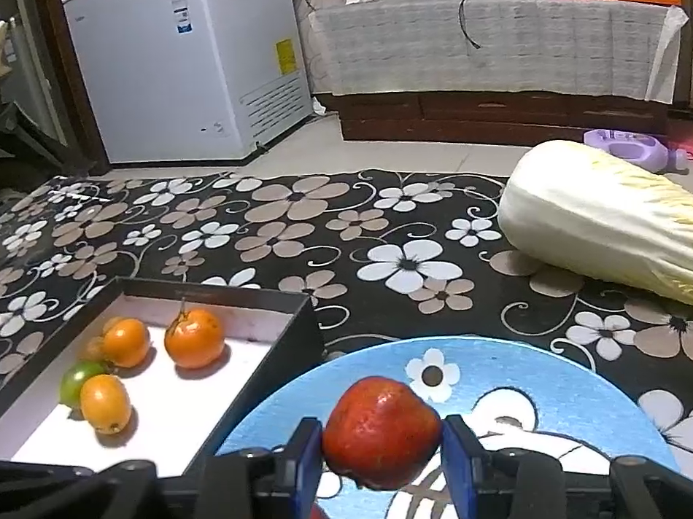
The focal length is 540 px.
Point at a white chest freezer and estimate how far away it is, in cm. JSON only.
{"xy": [185, 41], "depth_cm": 169.4}
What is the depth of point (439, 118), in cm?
177.8
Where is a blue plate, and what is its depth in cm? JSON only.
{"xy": [521, 396], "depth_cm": 26.1}
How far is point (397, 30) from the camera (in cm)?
162.8
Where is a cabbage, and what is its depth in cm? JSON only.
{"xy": [578, 209], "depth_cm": 31.9}
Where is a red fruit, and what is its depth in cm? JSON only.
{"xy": [379, 436], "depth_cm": 13.4}
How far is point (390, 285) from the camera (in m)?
0.386
